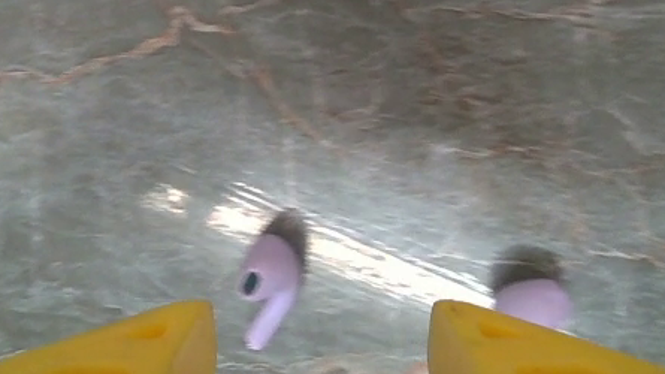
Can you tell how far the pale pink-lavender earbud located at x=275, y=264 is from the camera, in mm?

~135mm

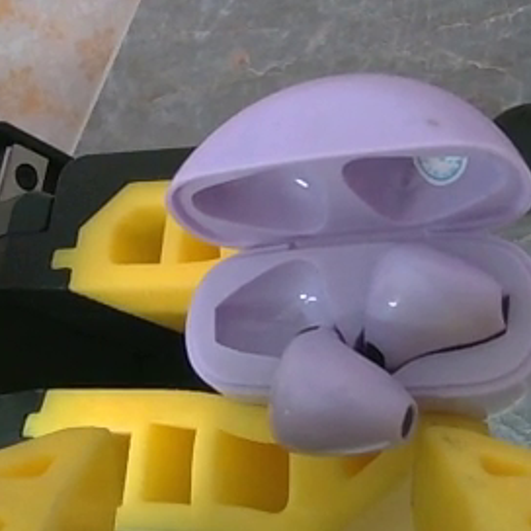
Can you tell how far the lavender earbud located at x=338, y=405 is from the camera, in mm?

~88mm

